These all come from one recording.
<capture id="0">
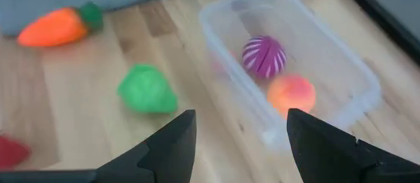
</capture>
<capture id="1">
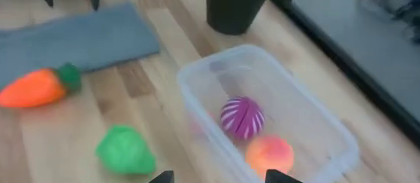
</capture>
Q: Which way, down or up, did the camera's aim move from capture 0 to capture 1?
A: Up.
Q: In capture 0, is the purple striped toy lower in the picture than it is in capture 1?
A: No.
